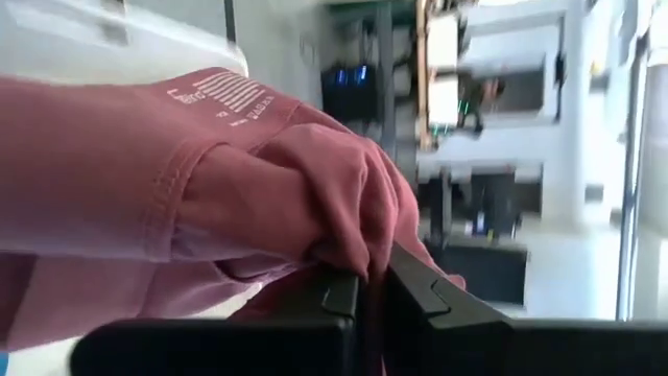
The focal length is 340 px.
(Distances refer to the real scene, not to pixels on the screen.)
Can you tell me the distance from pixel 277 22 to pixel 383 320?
2671mm

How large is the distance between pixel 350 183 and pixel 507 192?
310.7 centimetres

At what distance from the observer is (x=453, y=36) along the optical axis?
2.691 meters

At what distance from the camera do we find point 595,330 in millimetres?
34

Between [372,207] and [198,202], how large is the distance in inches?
1.75

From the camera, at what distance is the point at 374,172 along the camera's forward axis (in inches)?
3.60

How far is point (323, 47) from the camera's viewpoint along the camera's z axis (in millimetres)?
2980

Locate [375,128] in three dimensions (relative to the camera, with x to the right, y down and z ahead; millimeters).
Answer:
(346, -514, 2891)

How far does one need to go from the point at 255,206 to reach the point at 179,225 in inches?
0.79

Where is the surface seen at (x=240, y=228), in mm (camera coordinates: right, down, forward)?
(-23, 10, 85)

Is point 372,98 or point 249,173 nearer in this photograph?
point 249,173

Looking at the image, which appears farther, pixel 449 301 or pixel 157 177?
pixel 157 177

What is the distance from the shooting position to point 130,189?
0.087m

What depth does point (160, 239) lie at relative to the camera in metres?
0.085

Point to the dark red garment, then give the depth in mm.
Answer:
(350,245), 79 mm

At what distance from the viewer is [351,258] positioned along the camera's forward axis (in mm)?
77

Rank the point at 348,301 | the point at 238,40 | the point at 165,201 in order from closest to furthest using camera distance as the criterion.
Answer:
the point at 348,301, the point at 165,201, the point at 238,40

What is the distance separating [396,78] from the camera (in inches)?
113.88
